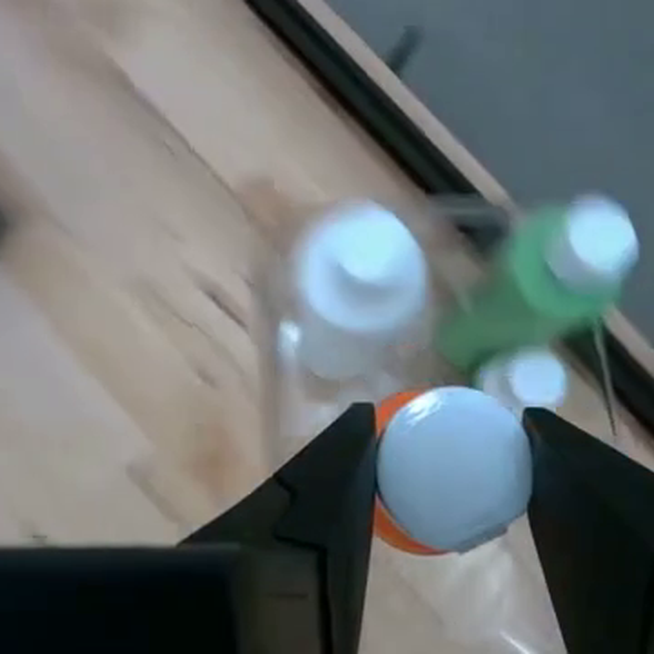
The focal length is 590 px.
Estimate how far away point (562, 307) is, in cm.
23.7
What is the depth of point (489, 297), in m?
0.269
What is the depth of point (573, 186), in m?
1.435
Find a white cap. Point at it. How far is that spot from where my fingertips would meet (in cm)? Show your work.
Where the fingertips would meet: at (454, 431), depth ≈ 10.9 cm
White cap: at (451, 464), depth ≈ 9.6 cm
Ahead = object depth − fingertip depth = 9.6 − 10.9 = -1.3 cm
Right of the fingertips ≈ -0.2 cm
Down from the fingertips ≈ 0.3 cm
Distance = √(ahead² + right² + down²) = √((-1.3)² + (-0.2)² + 0.3²) = 1.3 cm
